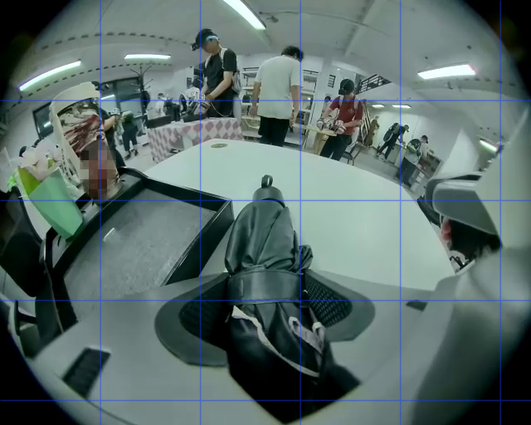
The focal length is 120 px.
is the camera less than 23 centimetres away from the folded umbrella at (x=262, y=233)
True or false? true
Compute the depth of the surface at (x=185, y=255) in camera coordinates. 8.6 centimetres
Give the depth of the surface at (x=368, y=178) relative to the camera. 33.1 centimetres
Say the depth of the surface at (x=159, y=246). 11.0 centimetres
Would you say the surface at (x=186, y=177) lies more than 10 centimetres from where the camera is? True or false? true
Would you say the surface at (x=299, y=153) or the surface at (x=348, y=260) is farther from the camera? the surface at (x=299, y=153)
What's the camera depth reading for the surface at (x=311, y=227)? 17.1 centimetres
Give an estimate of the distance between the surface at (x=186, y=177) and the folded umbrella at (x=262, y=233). 23.5 centimetres
